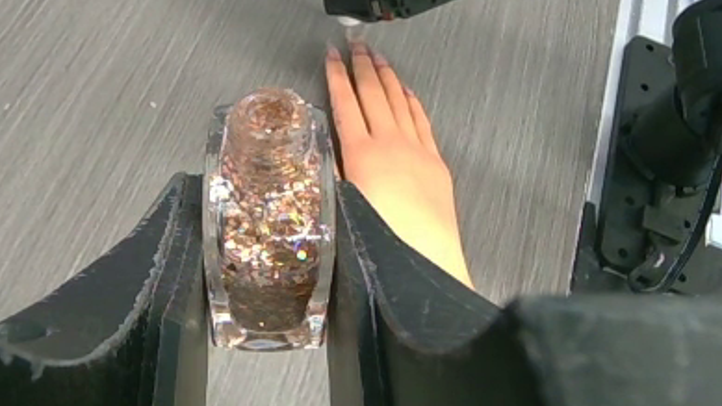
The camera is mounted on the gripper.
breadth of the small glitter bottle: 2 cm
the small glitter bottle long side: 4 cm
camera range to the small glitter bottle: 11 cm
